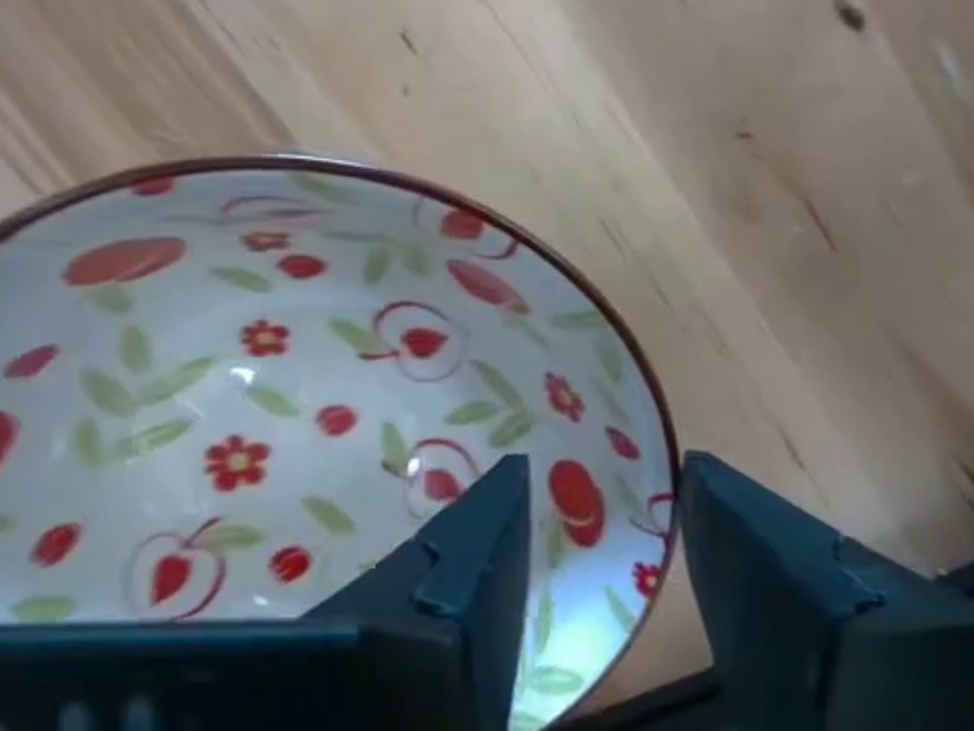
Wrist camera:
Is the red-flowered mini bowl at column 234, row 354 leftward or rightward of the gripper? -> left
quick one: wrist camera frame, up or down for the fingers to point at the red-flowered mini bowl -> up
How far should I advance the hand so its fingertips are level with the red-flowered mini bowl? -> 0.024 metres
